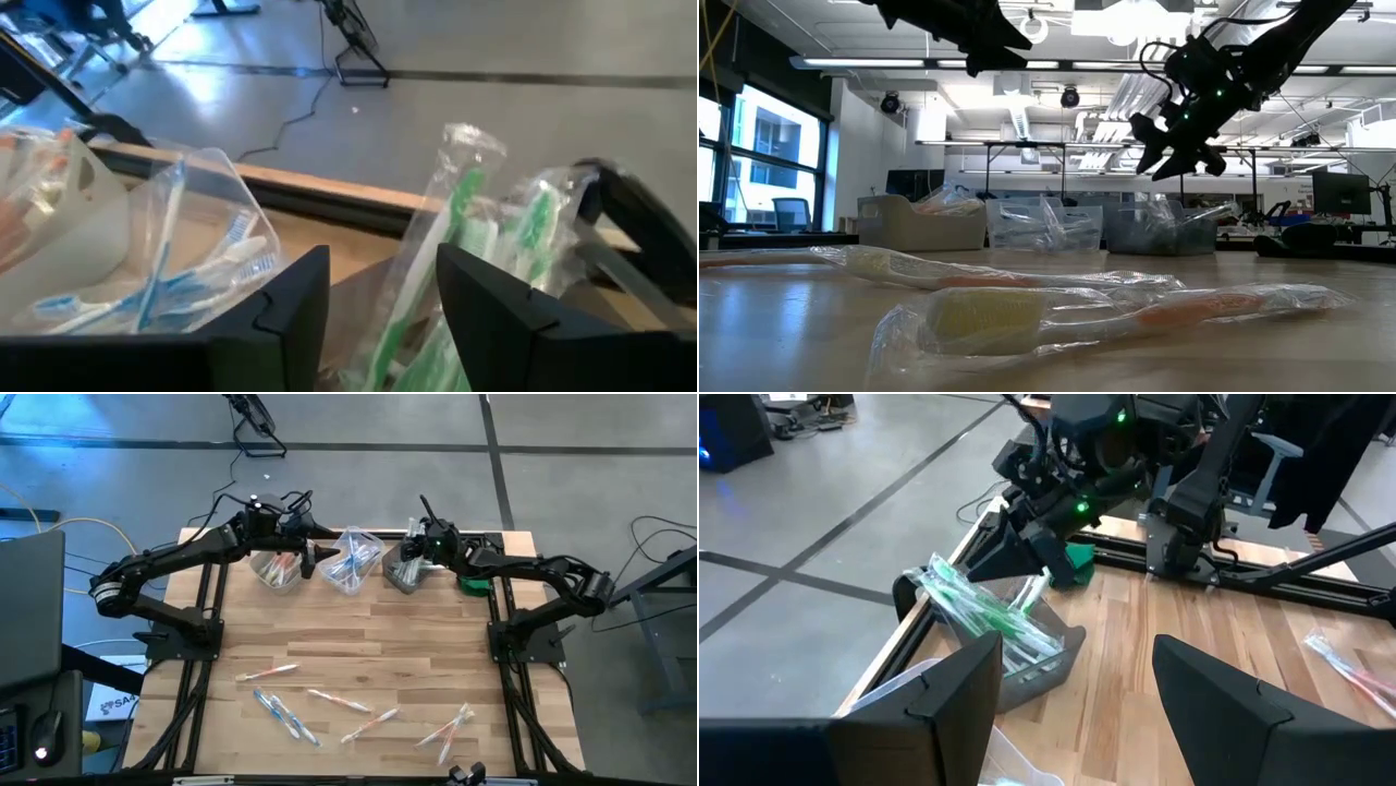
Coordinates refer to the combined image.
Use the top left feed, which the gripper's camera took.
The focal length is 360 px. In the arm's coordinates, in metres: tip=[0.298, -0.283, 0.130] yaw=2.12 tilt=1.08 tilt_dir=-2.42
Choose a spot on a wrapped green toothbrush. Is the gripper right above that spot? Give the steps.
Wrapped green toothbrush: at (441, 234)
Where the gripper would land: (427, 334)
Error right in the image ≈ 0.015 m
Error up in the image ≈ 0.033 m
Image right, in the arm's axes = (cos(yaw), sin(yaw)) = (cos(2.12), sin(2.12)) = (-0.522, 0.853)
Image up, in the arm's axes = (-sin(yaw), cos(yaw)) = (-0.853, -0.522)
Move = error right × image right + error up × image up = 0.015 × (-0.522, 0.853) + 0.033 × (-0.853, -0.522) = (-0.036, -0.004) m
Goal = tip + move = (0.298, -0.283) + (-0.036, -0.004) = (0.262, -0.287) m
Length of the move = √((-0.036)² + (-0.004)²) = 0.036 m
Lined up (within 0.02 m)? 0.036 ≥ 0.02, so no
